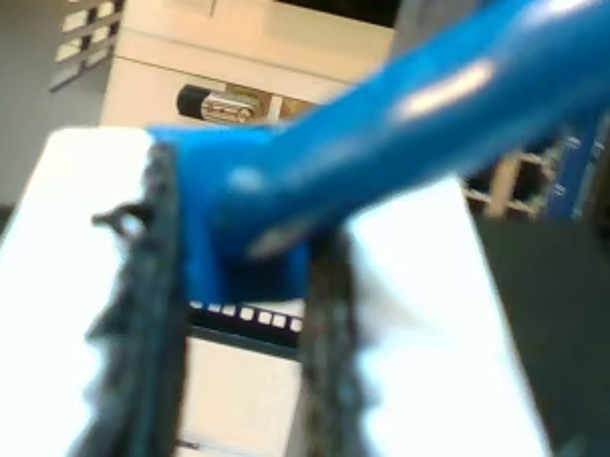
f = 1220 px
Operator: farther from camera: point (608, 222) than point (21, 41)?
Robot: No
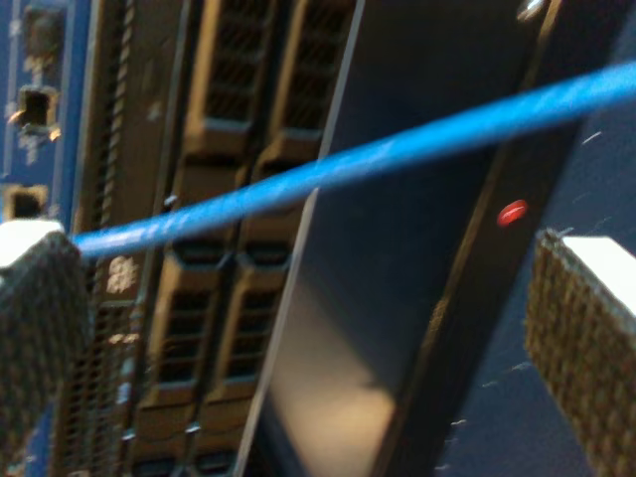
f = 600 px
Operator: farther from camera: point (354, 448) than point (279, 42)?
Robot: Yes
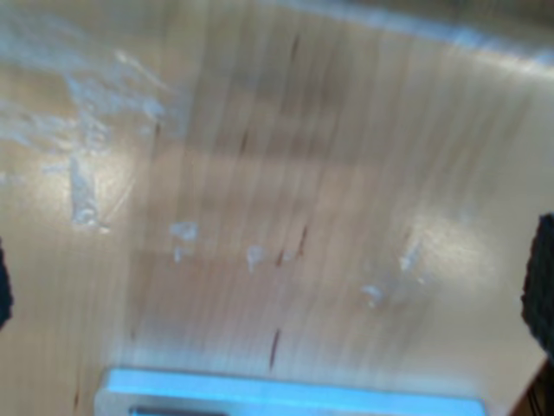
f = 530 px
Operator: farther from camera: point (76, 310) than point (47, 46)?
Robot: Yes
